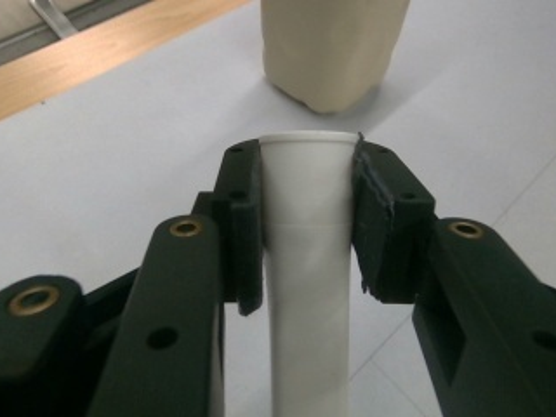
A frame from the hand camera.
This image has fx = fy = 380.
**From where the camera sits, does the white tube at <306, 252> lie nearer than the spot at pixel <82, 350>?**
no

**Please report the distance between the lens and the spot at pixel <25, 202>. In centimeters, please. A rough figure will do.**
about 25cm

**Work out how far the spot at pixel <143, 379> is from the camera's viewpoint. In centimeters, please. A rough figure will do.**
about 5cm

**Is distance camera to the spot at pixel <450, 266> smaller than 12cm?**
yes

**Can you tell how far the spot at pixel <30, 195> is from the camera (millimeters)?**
about 250mm

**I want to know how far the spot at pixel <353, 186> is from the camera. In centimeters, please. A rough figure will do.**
about 10cm

